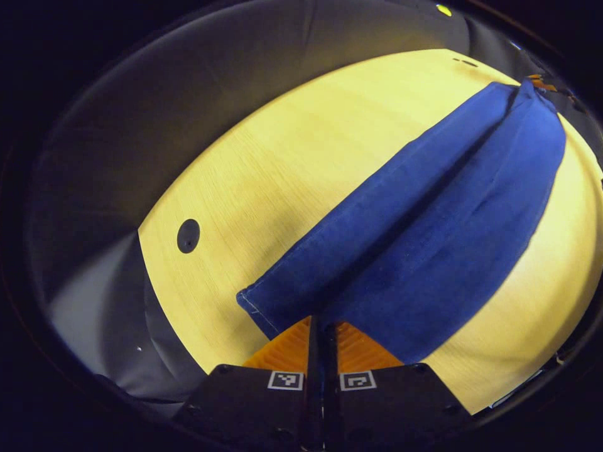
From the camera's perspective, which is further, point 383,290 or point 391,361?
point 383,290

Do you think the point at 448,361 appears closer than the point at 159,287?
Yes

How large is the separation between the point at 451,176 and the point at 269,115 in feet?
0.83

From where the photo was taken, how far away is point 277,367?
0.247 feet

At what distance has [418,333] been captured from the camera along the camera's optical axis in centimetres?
13.8

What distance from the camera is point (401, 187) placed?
0.553 ft

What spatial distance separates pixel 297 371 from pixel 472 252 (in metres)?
0.19

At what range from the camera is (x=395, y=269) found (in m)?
0.16

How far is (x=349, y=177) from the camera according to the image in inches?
7.70

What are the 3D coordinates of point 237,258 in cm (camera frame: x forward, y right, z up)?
(21.3, -7.1, -4.1)

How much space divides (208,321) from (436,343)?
26.1 cm

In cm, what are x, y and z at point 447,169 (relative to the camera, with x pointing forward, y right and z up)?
(16.0, 14.8, 6.9)

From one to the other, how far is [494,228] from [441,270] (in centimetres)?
8.3

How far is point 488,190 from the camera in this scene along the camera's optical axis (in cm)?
14.5

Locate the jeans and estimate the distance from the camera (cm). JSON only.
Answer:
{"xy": [424, 220], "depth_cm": 16.0}

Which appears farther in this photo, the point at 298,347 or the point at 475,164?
the point at 475,164

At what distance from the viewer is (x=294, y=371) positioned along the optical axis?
7.2 cm

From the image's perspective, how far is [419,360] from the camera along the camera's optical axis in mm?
128

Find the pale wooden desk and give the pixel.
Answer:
(274, 162)
